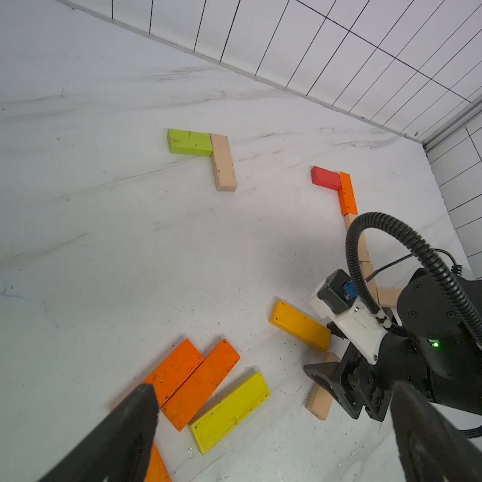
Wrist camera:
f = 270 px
In this image, is the yellow block at (216, 424) less than 400 mm from the tips of the fingers?
(1) Yes
(2) No
Answer: (1)
The green block at (189, 143): offset from the fingertips, in the hand frame?
(1) right: 113 mm, up: 31 mm, forward: 345 mm
(2) right: 113 mm, down: 31 mm, forward: 345 mm
(3) left: 113 mm, up: 31 mm, forward: 345 mm
(4) left: 113 mm, down: 31 mm, forward: 345 mm
Answer: (3)
Along the gripper's forward direction, how far do the fingertips have left to the wood block at (195, 392)?
(1) 64 mm
(2) 123 mm
(3) 238 mm
(4) 33 mm
Answer: (2)
which way to nudge the arm for the wood block at (195, 392), left or right
(1) left
(2) right
Answer: (1)
